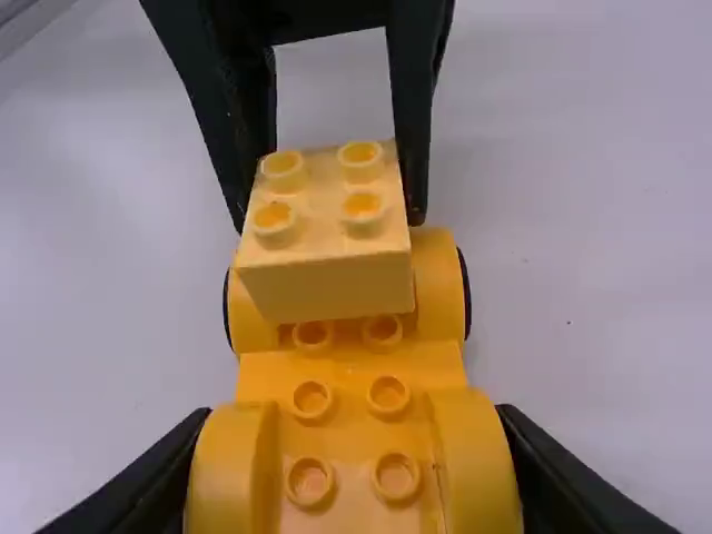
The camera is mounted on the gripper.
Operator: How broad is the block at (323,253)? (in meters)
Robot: 0.032 meters.
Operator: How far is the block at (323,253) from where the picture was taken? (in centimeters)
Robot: 8.0 centimeters.
